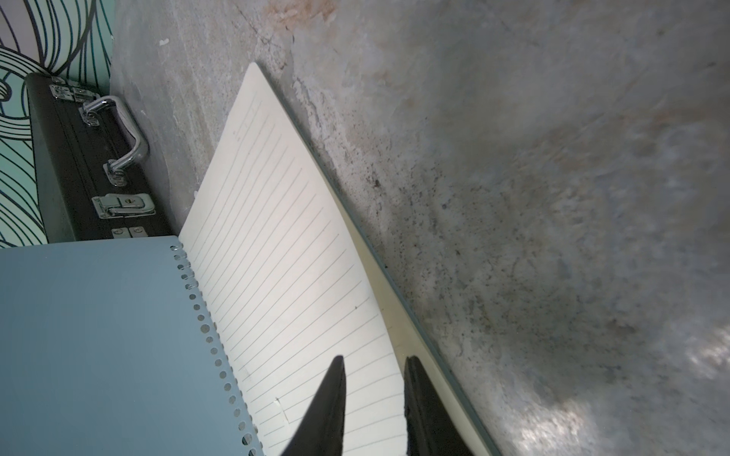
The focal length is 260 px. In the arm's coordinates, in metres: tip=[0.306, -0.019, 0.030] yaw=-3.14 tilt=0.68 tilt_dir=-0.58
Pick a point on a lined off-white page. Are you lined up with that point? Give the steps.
Lined off-white page: pixel (264, 236)
Where the gripper would land if lowered straight down: (405, 339)
Gap right in the picture ≈ -0.104 m
Gap up in the picture ≈ 0.035 m
Picture right, in the arm's axes = (cos(yaw), sin(yaw)) = (cos(-3.14), sin(-3.14)) = (-1.000, -0.002)
Picture up, in the arm's axes = (-sin(yaw), cos(yaw)) = (0.002, -1.000)
Move = gap right × picture right + gap up × picture up = -0.104 × (-1.000, -0.002) + 0.035 × (0.002, -1.000) = (0.104, -0.035) m
Goal = tip + move = (0.306, -0.019) + (0.104, -0.035) = (0.410, -0.054) m
Distance to move = √(0.104² + (-0.035)²) = 0.110 m
Lined up (within 0.02 m)? 0.110 ≥ 0.02, so no
